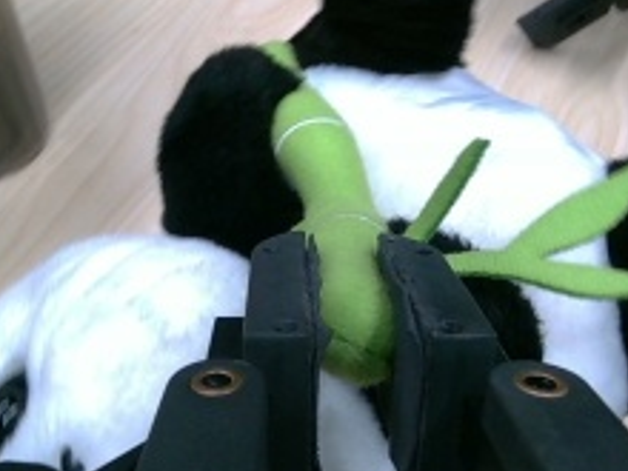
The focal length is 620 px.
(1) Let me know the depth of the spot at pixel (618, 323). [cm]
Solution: 15.2 cm.
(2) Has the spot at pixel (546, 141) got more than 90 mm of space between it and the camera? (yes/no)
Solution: Yes.
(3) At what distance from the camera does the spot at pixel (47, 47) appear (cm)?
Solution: 33.7 cm.
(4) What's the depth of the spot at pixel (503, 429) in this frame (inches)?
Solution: 2.6 in.
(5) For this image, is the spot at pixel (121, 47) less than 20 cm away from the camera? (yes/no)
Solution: No.
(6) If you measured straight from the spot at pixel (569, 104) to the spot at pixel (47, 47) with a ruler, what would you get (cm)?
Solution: 28.0 cm.
